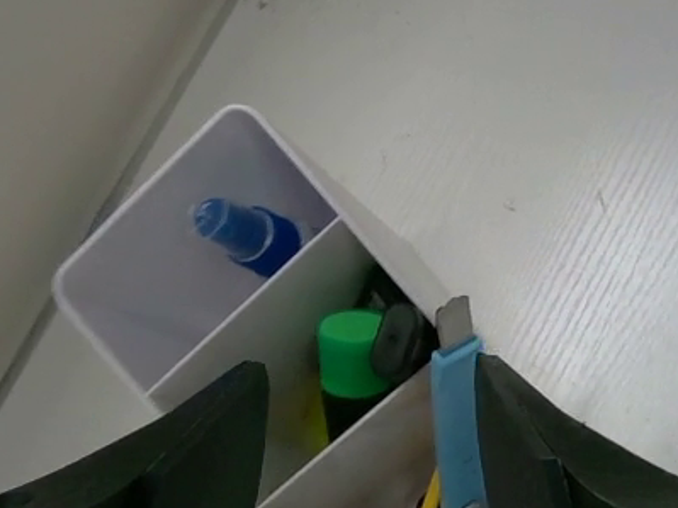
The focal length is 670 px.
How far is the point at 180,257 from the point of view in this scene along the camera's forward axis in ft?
0.842

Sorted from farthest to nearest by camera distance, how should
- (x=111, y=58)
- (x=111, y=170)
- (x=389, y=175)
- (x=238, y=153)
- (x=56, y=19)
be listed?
(x=111, y=170)
(x=111, y=58)
(x=56, y=19)
(x=389, y=175)
(x=238, y=153)

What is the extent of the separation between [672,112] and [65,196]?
1.168ft

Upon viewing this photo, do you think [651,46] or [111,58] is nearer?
[651,46]

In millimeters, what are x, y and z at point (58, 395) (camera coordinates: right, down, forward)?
(-170, 86, 417)

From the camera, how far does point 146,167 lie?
0.438 m

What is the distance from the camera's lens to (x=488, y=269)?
12.25 inches

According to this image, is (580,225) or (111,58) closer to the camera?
(580,225)

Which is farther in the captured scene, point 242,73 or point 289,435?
point 242,73

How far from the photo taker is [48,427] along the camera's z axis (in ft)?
1.358

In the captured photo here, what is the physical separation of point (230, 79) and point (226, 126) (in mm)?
208

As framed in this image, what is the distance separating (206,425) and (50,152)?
0.364 metres

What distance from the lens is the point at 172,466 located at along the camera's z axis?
89 millimetres

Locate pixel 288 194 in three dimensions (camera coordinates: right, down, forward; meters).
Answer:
(-0.018, -0.022, 0.253)

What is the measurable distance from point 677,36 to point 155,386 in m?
0.271

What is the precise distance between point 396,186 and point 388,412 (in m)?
0.151

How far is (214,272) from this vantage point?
26.8 cm

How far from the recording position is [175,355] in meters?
0.268

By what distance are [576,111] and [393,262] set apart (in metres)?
0.149

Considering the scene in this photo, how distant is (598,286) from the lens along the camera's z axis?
0.285 meters

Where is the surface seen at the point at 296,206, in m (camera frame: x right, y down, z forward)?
(-0.016, -0.018, 0.256)

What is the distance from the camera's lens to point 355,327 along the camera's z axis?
0.737 feet

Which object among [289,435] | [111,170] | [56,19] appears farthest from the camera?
[111,170]
